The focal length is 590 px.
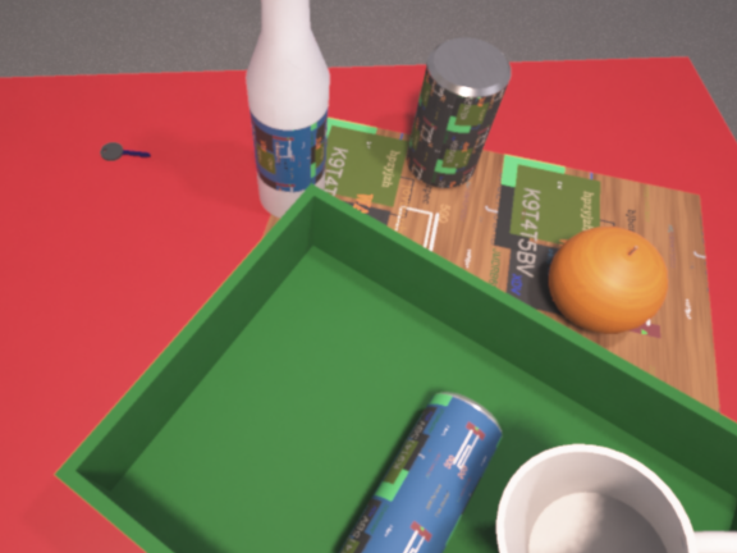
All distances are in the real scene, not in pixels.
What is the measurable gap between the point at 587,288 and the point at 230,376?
0.272 m

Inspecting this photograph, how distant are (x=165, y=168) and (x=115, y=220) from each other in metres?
0.070

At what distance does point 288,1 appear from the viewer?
34.5cm

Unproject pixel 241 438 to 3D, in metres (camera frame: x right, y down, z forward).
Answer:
(-0.092, 0.117, 0.420)

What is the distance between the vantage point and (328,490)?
41.0 cm

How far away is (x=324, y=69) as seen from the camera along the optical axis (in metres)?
0.405

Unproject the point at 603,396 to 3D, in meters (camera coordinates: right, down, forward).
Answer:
(0.165, 0.085, 0.432)

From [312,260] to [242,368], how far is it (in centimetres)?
11.0

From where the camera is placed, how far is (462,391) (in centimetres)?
45.4

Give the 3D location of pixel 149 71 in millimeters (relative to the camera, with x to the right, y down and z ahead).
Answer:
(-669, -626, 1722)

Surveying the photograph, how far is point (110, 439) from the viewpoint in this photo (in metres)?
0.352

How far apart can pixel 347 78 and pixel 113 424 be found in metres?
0.422

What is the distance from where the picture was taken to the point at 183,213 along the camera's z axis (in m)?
0.514

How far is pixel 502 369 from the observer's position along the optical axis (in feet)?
1.529

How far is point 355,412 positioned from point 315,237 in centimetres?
14.8

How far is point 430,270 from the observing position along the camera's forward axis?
1.417 feet

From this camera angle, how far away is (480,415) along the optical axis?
392 millimetres
